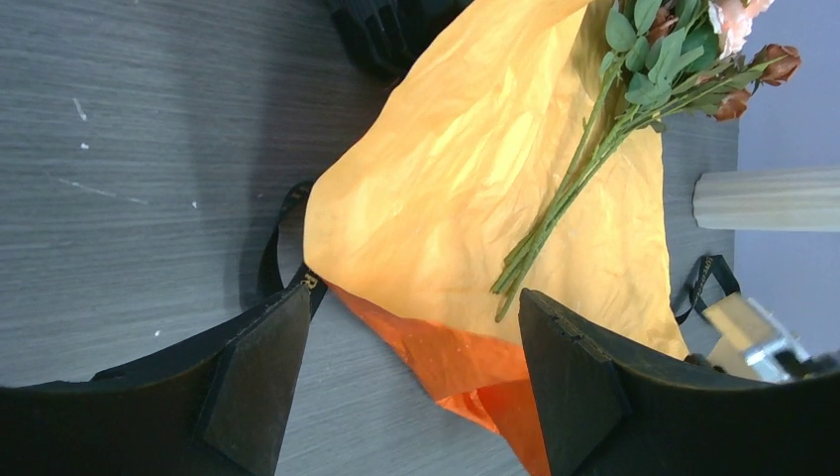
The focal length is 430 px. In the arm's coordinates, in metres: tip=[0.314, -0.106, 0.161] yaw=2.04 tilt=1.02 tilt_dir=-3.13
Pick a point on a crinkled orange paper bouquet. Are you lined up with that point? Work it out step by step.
Crinkled orange paper bouquet: at (430, 198)
Spot straight below the gripper: (279, 267)
Offset right in the image: about 0.086 m
Offset up in the image: about 0.044 m
Image right, in the arm's axes = (cos(yaw), sin(yaw)) = (cos(2.04), sin(2.04)) = (-0.452, 0.892)
Image up, in the arm's axes = (-sin(yaw), cos(yaw)) = (-0.892, -0.452)
Move = offset right * image right + offset up * image up = 0.086 * (-0.452, 0.892) + 0.044 * (-0.892, -0.452) = (-0.078, 0.057) m
New position = tip + move = (0.314, -0.106) + (-0.078, 0.057) = (0.236, -0.049) m
Length of the move = sqrt((-0.078)^2 + 0.057^2) = 0.097 m
Lined up (within 0.02 m)? 0.097 >= 0.02, so no
